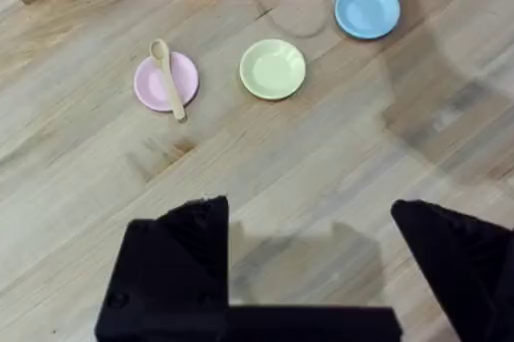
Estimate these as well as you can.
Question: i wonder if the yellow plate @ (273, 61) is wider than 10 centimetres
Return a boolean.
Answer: false

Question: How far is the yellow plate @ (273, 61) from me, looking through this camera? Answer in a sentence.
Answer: Measured from the camera, the yellow plate @ (273, 61) is 44.8 centimetres away.

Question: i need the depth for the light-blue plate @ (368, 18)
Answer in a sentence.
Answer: In camera coordinates, the light-blue plate @ (368, 18) has a depth of 45.3 centimetres.

